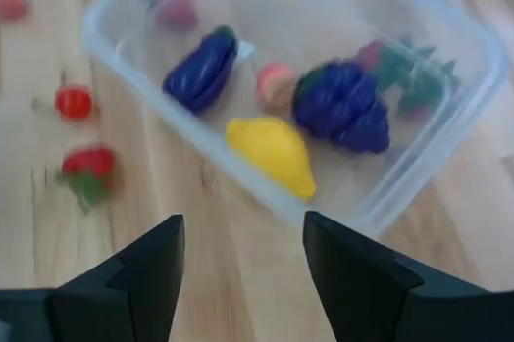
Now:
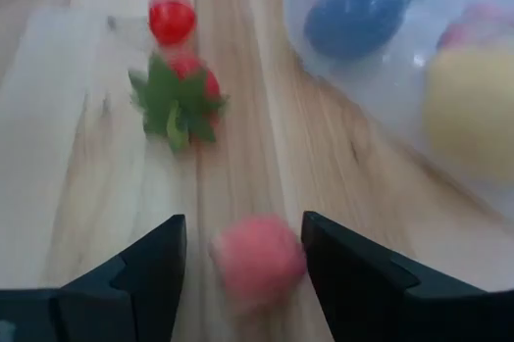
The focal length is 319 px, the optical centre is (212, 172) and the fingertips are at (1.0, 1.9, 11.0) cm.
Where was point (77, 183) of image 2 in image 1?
[40, 235]
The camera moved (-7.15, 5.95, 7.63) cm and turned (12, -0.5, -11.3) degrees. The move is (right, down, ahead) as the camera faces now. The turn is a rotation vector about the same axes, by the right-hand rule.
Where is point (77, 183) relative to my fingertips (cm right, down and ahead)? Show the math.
Match in image 1: (40, 235)
Lens distortion: small
With the camera's turn undone = (40, 235) rotated by (-12, 0.5, 11.3) degrees = (18, 270)
Shift in y = 270 − 183 = 87 px
Pixels from centre = 270 − 172 = 98 px
Depth = (focal length × move down − pixels from centre × move ahead) / shift = (319 × 5.95 − 98 × 7.63) / 87 = (1898.05 − 747.74) / 87 = 1150.31 / 87 = 13.2 cm
Right of the camera = (x − centre x) × depth / focal length = (77 − 212) × 13.2 / 319 = -5.6 cm
Down from the camera = (y − centre y) × depth / focal length = (183 − 172) × 13.2 / 319 = 0.5 cm
Offset = (right, down, depth) − fingertips = (-5.6, 0.5, 13.2) − (1.0, 1.9, 11.0) = (-6.6, -1.4, 2.2) cm
Would closing now pinch that exact spot? no
